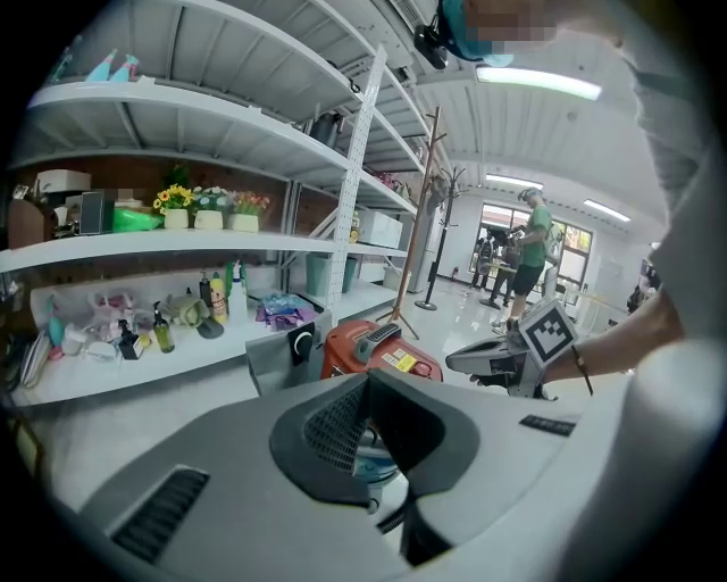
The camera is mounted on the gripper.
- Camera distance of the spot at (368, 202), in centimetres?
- 158.4 cm.
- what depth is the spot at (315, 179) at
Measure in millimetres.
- 1021 mm.
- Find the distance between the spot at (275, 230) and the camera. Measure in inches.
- 45.7 in.
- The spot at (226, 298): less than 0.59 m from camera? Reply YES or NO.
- NO.
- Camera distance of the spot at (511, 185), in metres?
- 3.215 m.
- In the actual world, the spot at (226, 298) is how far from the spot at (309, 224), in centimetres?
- 92.3 cm.
